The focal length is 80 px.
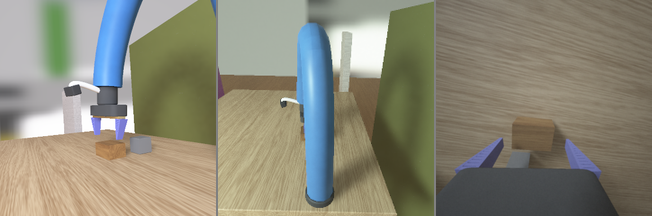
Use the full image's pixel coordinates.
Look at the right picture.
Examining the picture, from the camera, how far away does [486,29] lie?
0.418 ft

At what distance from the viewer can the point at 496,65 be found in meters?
0.141

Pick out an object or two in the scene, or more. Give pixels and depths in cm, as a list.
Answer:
- block (532,134): 14.0 cm

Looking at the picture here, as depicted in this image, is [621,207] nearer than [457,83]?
No

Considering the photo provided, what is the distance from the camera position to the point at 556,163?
0.676ft

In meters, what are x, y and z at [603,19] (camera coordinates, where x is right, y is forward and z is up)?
(0.097, 0.132, 0.145)

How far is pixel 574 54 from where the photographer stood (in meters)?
0.143

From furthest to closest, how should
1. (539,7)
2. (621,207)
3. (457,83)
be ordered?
(621,207) → (457,83) → (539,7)

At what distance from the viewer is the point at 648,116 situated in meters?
0.185

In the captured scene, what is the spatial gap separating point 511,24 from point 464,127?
0.693 ft

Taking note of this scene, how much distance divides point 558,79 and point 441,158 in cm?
31.4

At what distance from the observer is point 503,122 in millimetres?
169

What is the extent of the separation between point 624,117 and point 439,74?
37.5 cm

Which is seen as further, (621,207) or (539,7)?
(621,207)

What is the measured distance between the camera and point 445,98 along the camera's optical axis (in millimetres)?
151

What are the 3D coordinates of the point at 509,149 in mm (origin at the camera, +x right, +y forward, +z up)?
(-81, 188, -98)

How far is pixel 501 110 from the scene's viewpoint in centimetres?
16.2

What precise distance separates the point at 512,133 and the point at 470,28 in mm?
179
